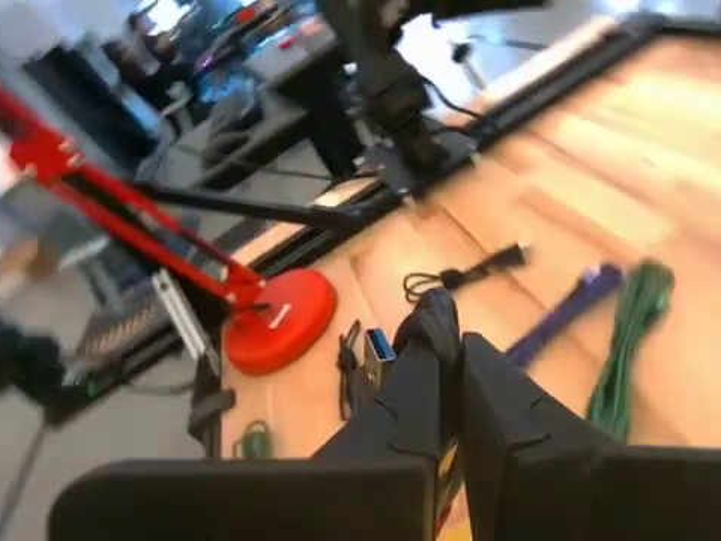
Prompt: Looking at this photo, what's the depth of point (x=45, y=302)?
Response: 4.238m

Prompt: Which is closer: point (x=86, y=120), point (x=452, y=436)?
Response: point (x=452, y=436)

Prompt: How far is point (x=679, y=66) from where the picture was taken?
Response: 0.565m

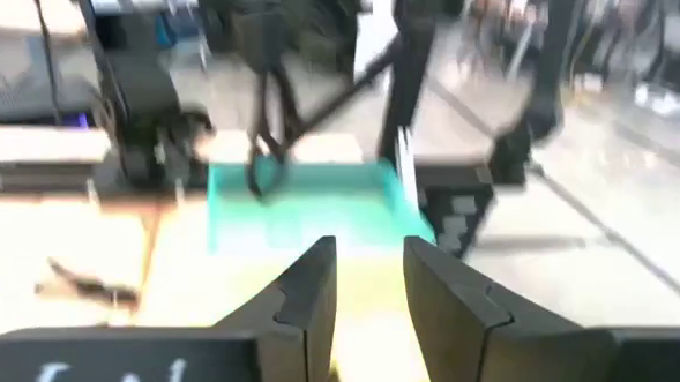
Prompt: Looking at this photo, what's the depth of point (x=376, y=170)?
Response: 0.582m

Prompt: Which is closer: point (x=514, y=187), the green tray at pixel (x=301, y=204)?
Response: the green tray at pixel (x=301, y=204)

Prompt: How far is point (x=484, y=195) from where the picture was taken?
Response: 0.668m

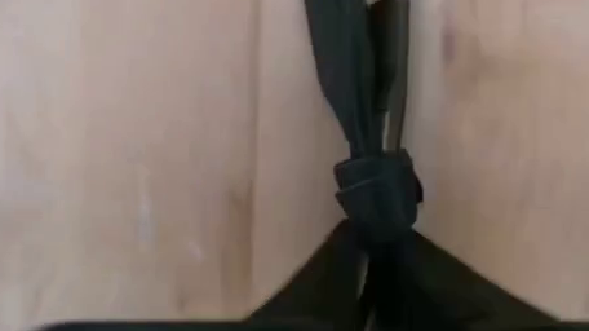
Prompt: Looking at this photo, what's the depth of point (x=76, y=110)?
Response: 0.105m

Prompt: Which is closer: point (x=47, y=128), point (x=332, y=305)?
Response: point (x=332, y=305)

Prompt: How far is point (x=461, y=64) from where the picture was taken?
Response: 0.101m

